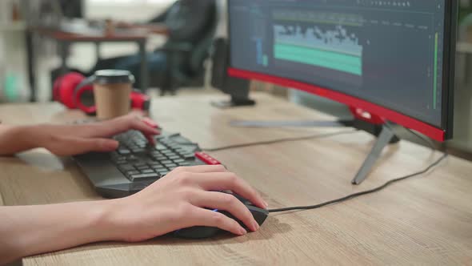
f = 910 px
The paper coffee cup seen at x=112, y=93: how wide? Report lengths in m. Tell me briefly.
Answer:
Probably around 0.07 m.
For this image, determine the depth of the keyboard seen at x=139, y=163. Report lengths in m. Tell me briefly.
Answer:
About 1.43 m.
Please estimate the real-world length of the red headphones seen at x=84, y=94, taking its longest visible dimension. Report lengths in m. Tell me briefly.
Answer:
My estimate is 0.21 m.
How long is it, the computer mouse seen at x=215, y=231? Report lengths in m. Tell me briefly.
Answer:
About 0.13 m, I think.
